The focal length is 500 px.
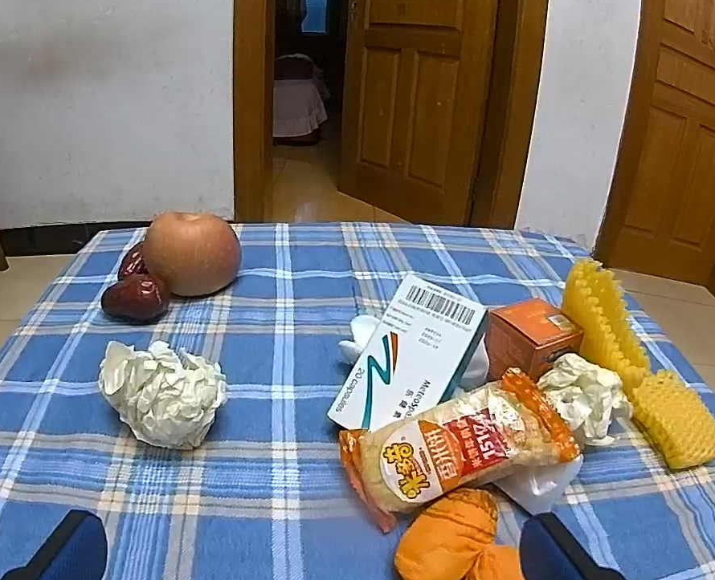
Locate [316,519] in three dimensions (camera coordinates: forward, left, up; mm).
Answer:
(206, 18, -104)

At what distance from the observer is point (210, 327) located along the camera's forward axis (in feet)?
1.105

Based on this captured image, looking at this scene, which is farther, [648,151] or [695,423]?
[648,151]

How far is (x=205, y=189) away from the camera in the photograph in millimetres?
1642

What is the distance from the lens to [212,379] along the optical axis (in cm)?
23.3

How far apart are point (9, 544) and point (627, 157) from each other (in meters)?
1.955

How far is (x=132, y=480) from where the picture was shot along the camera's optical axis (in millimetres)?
213

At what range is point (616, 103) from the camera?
1499mm

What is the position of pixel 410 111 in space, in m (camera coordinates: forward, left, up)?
(2.021, -0.231, 0.774)

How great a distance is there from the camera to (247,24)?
137.3 centimetres

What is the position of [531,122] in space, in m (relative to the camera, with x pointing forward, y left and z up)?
(1.539, -0.587, 0.583)

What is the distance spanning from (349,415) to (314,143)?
3374 mm

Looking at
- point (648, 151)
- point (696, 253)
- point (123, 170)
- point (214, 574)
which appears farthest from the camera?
point (696, 253)

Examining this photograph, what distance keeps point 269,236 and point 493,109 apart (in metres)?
1.436

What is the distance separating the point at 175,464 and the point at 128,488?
0.091 feet

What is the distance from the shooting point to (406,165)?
83.78 inches

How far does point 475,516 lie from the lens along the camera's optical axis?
0.188 metres

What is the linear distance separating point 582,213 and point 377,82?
1.058 m

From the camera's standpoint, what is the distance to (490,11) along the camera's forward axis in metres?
1.566

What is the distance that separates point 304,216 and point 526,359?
1.980 m

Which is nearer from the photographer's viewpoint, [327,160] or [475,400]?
[475,400]

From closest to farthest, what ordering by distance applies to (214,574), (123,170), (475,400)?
(214,574) → (475,400) → (123,170)

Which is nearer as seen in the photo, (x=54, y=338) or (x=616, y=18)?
(x=54, y=338)
